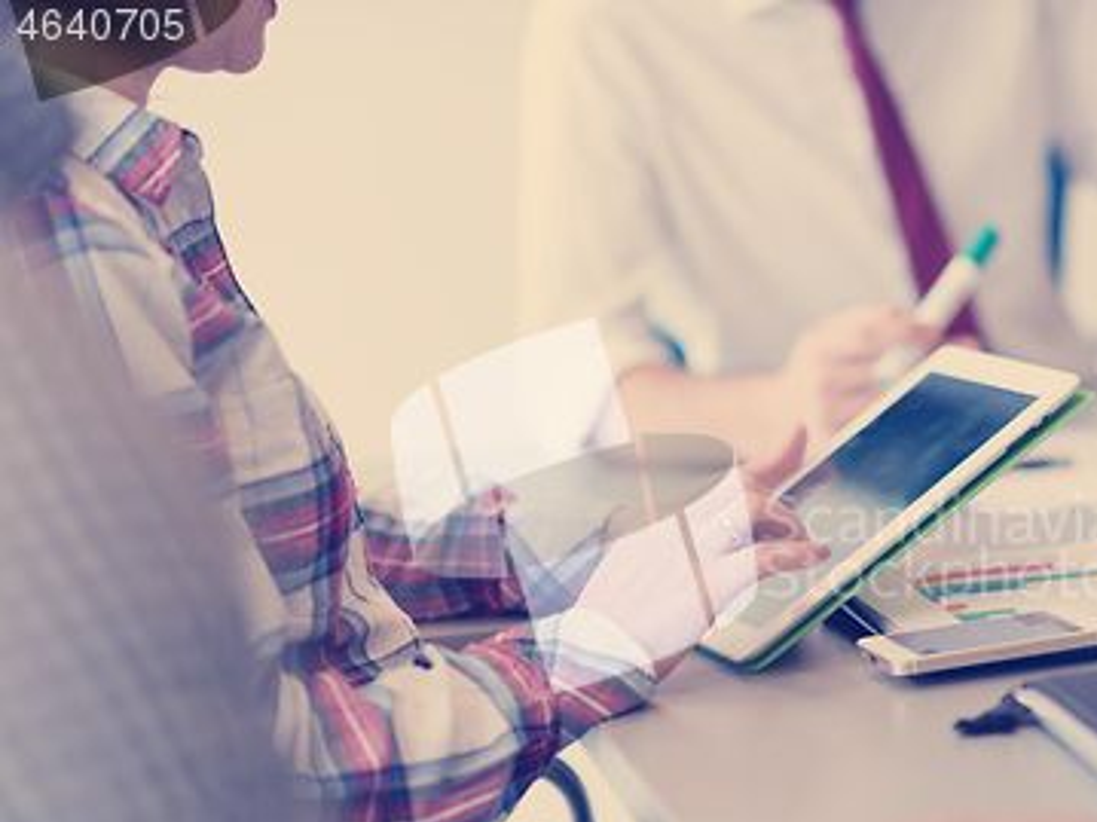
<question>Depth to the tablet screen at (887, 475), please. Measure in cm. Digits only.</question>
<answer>72.8</answer>
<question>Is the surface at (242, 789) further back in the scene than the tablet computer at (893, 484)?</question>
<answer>Nope.</answer>
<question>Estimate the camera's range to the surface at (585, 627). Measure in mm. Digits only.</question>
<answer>668</answer>
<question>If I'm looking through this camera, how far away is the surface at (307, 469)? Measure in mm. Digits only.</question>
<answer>623</answer>
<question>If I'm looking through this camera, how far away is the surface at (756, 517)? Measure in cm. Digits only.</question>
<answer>73.0</answer>
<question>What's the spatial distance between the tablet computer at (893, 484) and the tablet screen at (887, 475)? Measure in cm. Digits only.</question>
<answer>1.4</answer>
